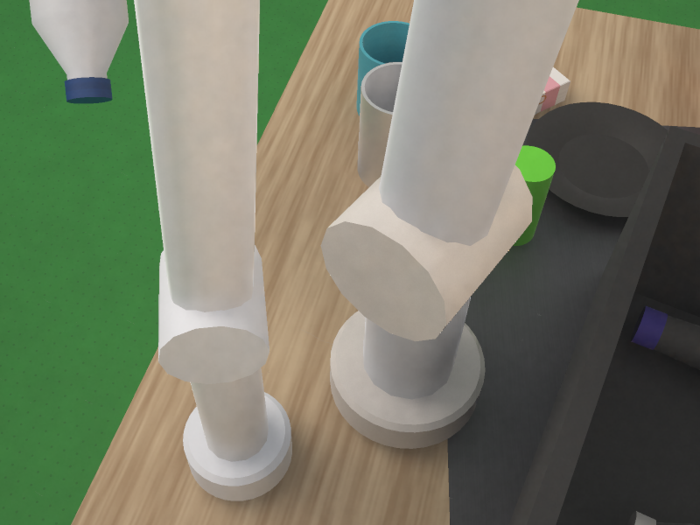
**quick check: the plate located at (598, 154) or the spot at pixel (637, 332) closer to cam?**
The spot at pixel (637, 332)

**How far away does the spot at pixel (565, 161) sit from the point where this was shot? Roughly is fine. Don't use digits.**
Seventy-seven centimetres

**Measure how far the plate located at (598, 154) and the spot at pixel (593, 256) are from each other. Roughly is fine. Don't use digits.**
Thirteen centimetres

